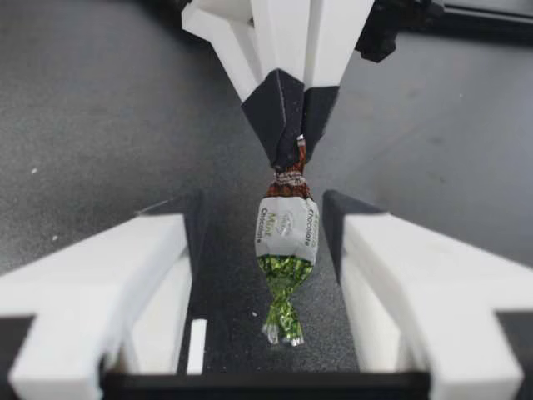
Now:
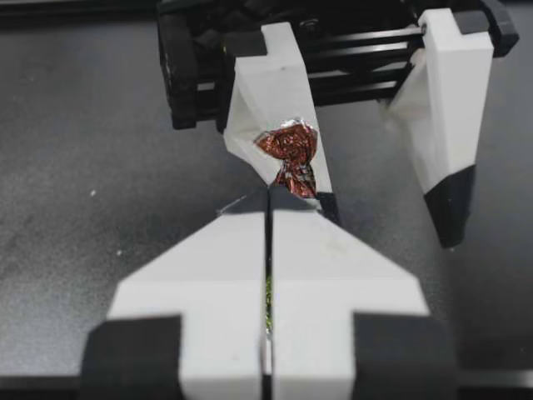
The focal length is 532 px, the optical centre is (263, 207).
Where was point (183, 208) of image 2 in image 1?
[129, 199]
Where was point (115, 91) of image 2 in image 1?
[71, 65]
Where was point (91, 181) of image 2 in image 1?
[33, 158]
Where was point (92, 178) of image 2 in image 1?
[35, 155]
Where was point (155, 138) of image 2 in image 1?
[108, 122]
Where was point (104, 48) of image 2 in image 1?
[65, 18]
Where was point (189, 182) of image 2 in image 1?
[138, 172]
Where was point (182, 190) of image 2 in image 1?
[130, 180]
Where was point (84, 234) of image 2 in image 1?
[19, 214]
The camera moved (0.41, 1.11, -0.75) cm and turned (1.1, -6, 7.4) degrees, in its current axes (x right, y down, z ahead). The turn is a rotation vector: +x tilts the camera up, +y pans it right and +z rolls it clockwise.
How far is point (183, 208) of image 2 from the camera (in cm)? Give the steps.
Match in image 1: (129, 199)
Lens distortion: small
Corrected for the turn = (129, 199) rotated by (-1.1, 6, -7.4) degrees = (187, 223)
Disparity in y = 223 − 208 = 15 px
Pixels from centre = 223 − 207 = 16 px
Depth = (focal length × move down − pixels from centre × move ahead) / disparity = (532 × 1.11 − 16 × (-0.75)) / 15 = (590.52 − (-12)) / 15 = 602.52 / 15 = 40.2 cm
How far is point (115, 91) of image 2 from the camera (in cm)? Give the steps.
Match in image 1: (71, 65)
Lens distortion: small
Corrected for the turn = (71, 65) rotated by (-1.1, 6, -7.4) degrees = (117, 102)
Disparity in y = 102 − 91 = 11 px
Pixels from centre = 102 − 207 = -105 px
Depth = (focal length × move down − pixels from centre × move ahead) / disparity = (532 × 1.11 − (-105) × (-0.75)) / 11 = (590.52 − 78.75) / 11 = 511.77 / 11 = 46.5 cm
